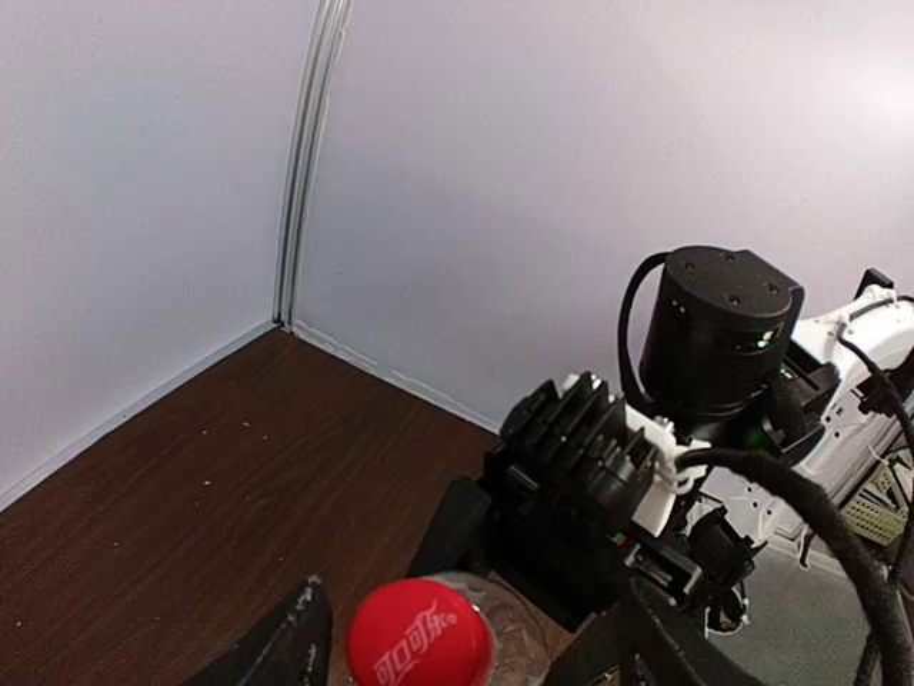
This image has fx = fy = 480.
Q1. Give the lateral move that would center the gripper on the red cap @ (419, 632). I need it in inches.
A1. 0.4 in left

